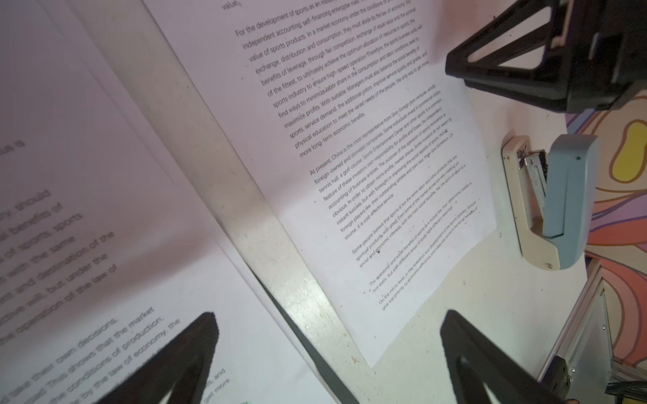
<question>At what distance from the camera does the spot at pixel x=461, y=268 appear?</question>
<answer>230 mm</answer>
<question>Which sits in front relative to the camera, the spot at pixel x=517, y=198 or the spot at pixel x=429, y=313?</question>
<answer>the spot at pixel x=429, y=313</answer>
<question>Figure out whether the spot at pixel x=114, y=42 or the blue-grey stapler at x=553, y=199 is nearer the camera.</question>
<answer>the spot at pixel x=114, y=42</answer>
<question>Which is further off, the spot at pixel x=227, y=290 or the spot at pixel x=195, y=375?</question>
<answer>the spot at pixel x=227, y=290</answer>
<question>Tell me how far it is between the spot at pixel x=517, y=198 and the blue-grey stapler at x=553, y=199.</question>
<answer>30 mm</answer>
<question>How far does the spot at pixel x=451, y=386 lie from the point of view of this shot?</question>
<answer>235 mm</answer>
<question>How much distance lies between the spot at pixel x=461, y=268 and the spot at pixel x=227, y=290, point to point?</question>
<answer>220 mm</answer>
